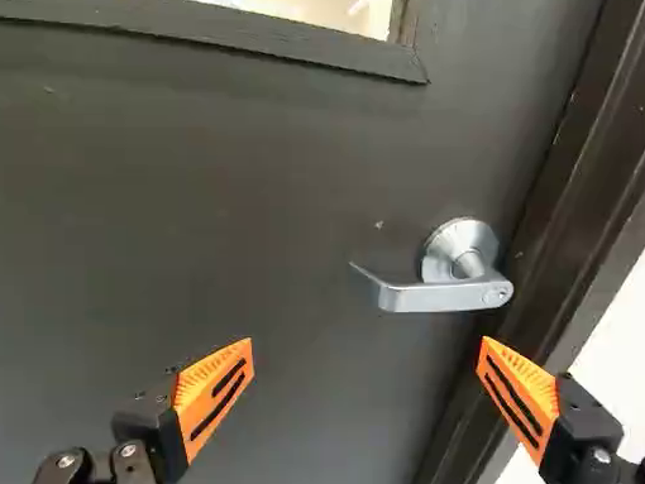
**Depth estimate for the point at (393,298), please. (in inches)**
The point at (393,298) sits about 9.0 inches away.

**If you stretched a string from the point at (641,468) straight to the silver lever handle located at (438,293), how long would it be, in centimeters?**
Roughly 15.3 centimeters.

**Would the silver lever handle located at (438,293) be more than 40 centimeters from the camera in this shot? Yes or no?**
No.

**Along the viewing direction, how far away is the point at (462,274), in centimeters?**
Depth: 27.3 centimeters.

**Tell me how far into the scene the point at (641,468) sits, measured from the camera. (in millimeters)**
I'd say 81 millimeters.

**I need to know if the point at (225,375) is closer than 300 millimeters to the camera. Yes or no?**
Yes.

